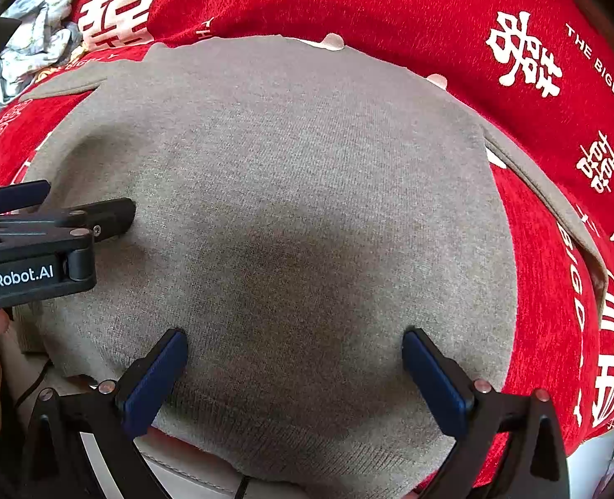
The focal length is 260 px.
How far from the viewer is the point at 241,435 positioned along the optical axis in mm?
99

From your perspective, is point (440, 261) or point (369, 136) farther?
point (369, 136)

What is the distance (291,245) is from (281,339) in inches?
2.00

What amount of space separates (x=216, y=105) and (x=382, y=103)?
0.15 m

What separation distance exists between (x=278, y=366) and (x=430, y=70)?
487 millimetres

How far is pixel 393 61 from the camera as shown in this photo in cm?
34.4

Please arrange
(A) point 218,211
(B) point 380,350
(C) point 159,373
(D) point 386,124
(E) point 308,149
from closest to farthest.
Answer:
(C) point 159,373
(B) point 380,350
(A) point 218,211
(E) point 308,149
(D) point 386,124

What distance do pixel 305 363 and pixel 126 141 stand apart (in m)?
0.21

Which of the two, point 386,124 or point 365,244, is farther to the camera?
point 386,124

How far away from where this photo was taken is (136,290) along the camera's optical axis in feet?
0.39

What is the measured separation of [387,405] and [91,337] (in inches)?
6.71

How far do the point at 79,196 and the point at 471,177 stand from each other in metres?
0.32

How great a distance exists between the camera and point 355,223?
0.15 m

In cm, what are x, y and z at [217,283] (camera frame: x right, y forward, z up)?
(-4.7, 12.9, -1.8)

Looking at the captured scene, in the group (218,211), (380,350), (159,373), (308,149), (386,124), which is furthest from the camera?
(386,124)

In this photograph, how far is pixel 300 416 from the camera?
0.349 ft

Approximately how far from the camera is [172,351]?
99 mm

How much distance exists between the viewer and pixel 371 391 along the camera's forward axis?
11.5 centimetres

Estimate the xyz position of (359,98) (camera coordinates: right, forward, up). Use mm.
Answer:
(52, 213, 145)

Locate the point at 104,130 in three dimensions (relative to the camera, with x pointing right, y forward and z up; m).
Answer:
(-0.186, 0.165, 0.116)

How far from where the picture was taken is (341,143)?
6.99 inches

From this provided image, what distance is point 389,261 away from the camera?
14.3 cm

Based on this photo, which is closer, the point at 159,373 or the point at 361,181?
the point at 159,373
